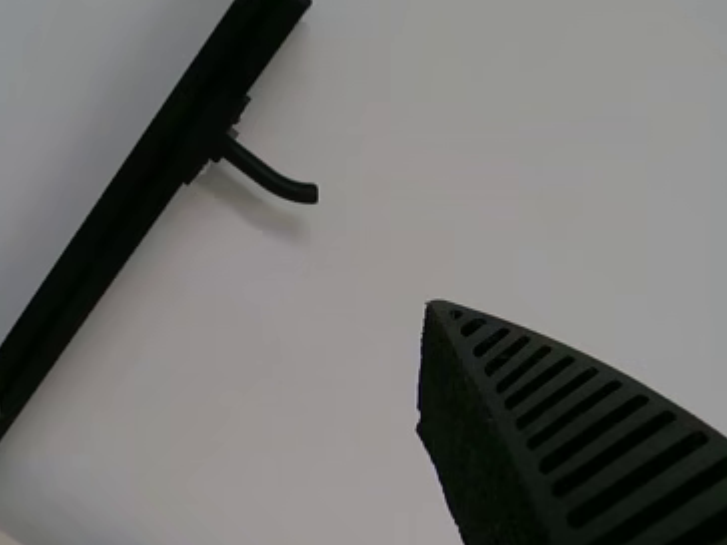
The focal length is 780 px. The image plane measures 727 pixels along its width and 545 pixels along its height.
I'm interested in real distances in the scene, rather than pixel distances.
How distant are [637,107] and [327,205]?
22.2 centimetres

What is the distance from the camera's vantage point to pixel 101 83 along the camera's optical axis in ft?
1.767

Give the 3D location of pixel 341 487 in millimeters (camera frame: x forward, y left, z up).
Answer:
(642, 19, -178)

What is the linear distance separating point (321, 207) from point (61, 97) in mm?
202

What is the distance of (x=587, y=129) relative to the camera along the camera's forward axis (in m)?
0.568

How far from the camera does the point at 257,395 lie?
0.614 metres

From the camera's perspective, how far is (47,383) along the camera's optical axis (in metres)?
0.597

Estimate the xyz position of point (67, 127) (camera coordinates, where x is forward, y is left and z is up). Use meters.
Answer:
(0.545, 0.212, 0.105)

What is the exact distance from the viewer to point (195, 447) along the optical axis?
24.49 inches

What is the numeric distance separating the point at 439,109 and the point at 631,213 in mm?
158

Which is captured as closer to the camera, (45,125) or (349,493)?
(45,125)

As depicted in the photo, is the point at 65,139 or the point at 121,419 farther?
the point at 121,419

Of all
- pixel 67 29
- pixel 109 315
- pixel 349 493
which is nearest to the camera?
pixel 67 29

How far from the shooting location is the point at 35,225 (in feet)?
1.845

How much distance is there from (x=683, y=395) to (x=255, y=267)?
0.344 meters

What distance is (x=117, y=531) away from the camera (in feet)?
2.093

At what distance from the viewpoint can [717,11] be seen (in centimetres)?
55.0

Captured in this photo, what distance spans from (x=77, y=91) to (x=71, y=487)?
324 mm

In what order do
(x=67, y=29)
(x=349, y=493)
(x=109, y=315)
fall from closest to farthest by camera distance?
(x=67, y=29)
(x=109, y=315)
(x=349, y=493)

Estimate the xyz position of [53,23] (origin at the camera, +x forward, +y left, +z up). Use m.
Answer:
(0.525, 0.214, 0.173)

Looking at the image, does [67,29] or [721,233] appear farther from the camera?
[721,233]

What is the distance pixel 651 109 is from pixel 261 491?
1.348 feet

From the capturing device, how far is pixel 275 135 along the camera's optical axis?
555 millimetres
